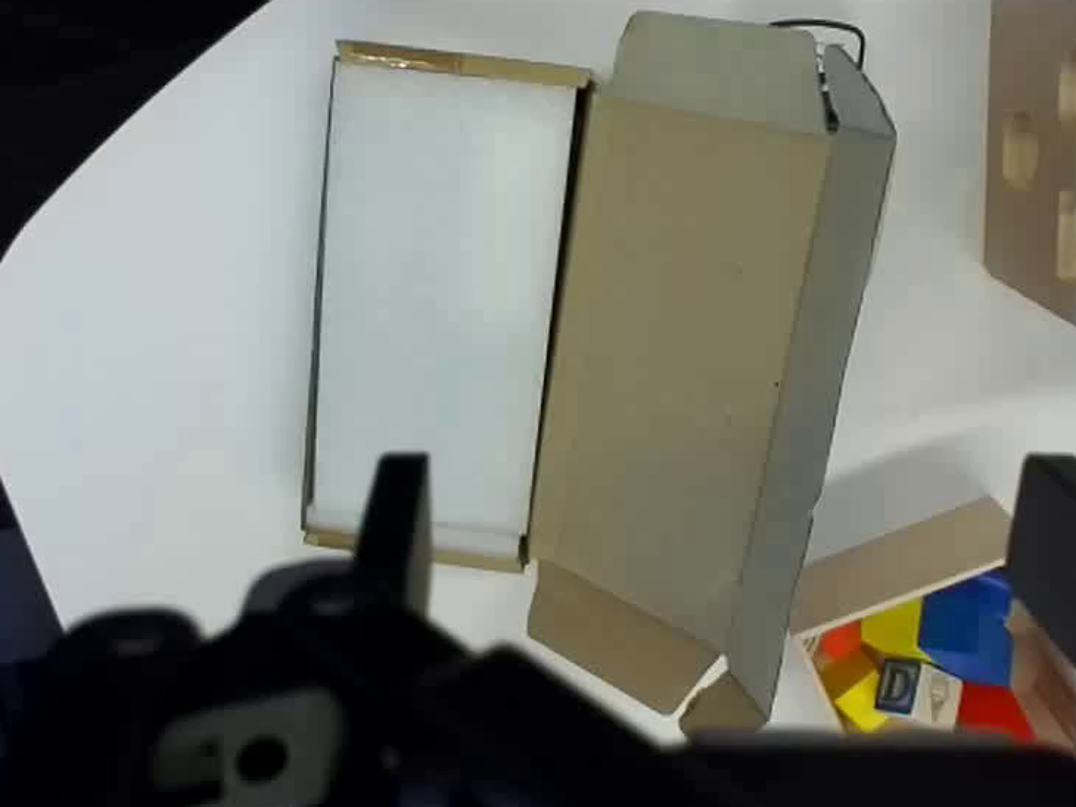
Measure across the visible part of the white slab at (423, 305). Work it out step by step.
True size ≈ 12.0 cm
Opposite edges: (314, 291), (551, 322)
Size in pixels = √((551 - 314)² + (322 - 291)²) = 239 px
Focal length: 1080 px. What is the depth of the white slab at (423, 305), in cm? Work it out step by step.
Distance = focal length × true size / size in pixels = 1080 × 12.0 / 239 = 54.2 cm
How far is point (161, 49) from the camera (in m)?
1.304
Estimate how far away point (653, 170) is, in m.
0.487
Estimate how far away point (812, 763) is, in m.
0.093
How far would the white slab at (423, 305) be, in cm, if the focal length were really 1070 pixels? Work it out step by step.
Distance = focal length × true size / size in pixels = 1070 × 12.0 / 239 = 53.7 cm
